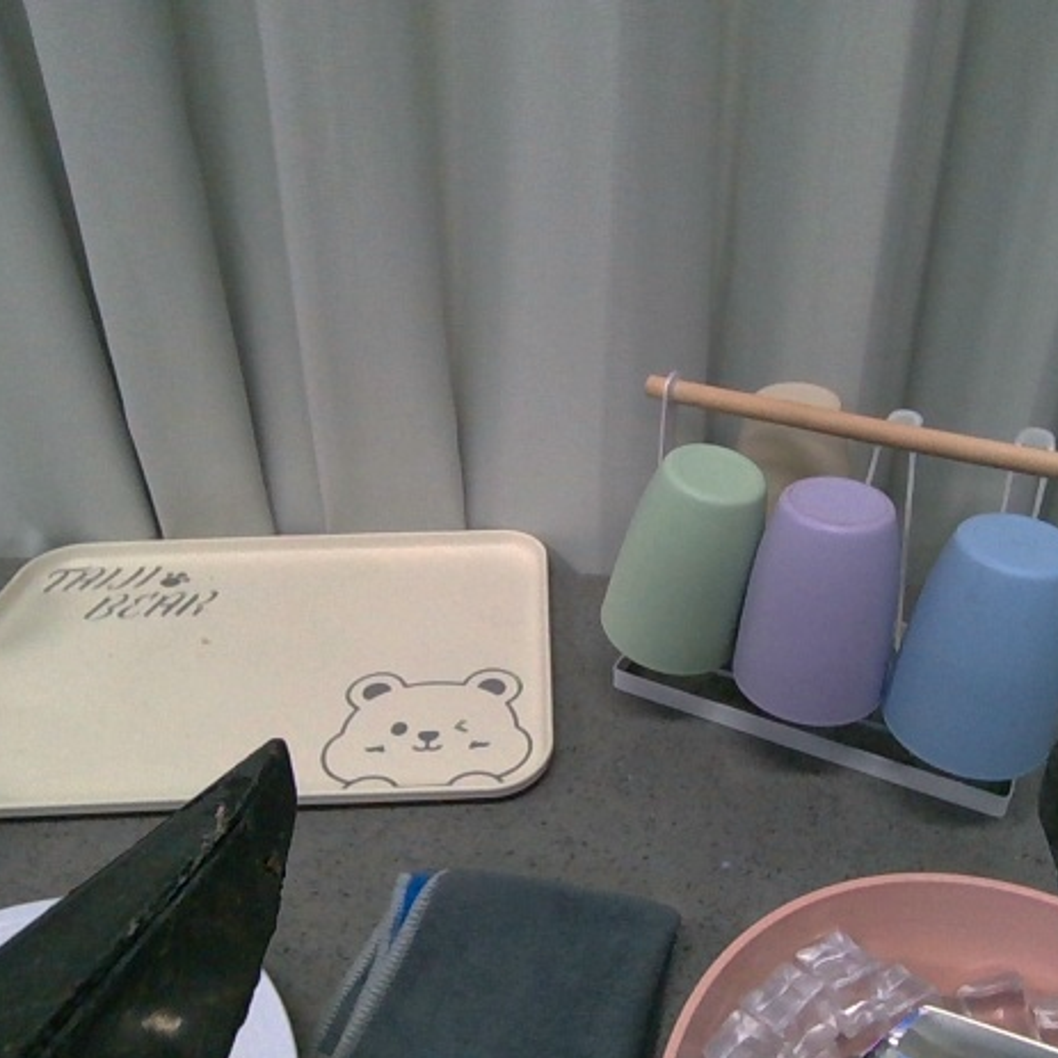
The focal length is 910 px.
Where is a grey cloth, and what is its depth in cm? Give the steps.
Position in the image: (506, 972)
Endpoints: (341, 982), (666, 982)
Apparent size = 666 - 341 = 325 px
Physical size ≈ 13.5 cm
Depth = focal length × physical size / apparent size = 910 × 13.5 / 325 = 37.8 cm
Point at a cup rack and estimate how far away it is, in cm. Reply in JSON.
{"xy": [826, 421], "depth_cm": 48.6}
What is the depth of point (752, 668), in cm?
44.9
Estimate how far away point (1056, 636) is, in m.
0.38
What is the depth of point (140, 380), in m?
0.59
